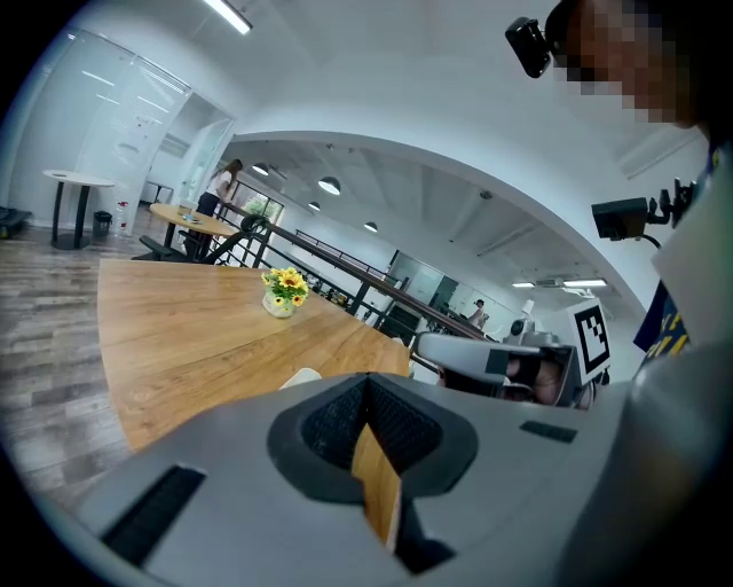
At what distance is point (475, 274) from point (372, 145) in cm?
521.6

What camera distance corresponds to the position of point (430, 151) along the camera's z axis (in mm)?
1088

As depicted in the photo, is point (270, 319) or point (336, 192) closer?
point (270, 319)

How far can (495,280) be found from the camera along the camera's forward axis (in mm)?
4928

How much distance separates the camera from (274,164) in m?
3.875

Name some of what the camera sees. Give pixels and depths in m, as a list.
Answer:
- container [300,377]: 0.274 m

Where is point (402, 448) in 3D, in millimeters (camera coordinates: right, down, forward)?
(20, 84, 71)

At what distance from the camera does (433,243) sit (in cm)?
534.7

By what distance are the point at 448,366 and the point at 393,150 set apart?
1738mm

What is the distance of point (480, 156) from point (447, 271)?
4665 millimetres

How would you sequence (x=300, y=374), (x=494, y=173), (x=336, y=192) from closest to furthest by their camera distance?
(x=300, y=374)
(x=494, y=173)
(x=336, y=192)

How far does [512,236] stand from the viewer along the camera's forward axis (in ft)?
10.784

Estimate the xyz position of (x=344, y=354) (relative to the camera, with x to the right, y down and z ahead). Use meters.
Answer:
(-0.075, 0.227, 0.583)

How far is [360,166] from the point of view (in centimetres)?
379.7

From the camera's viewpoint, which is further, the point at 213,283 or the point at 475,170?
the point at 475,170

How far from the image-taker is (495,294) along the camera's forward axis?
193.65 inches

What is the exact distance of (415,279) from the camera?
5.694 meters

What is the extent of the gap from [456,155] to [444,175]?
2.506 m
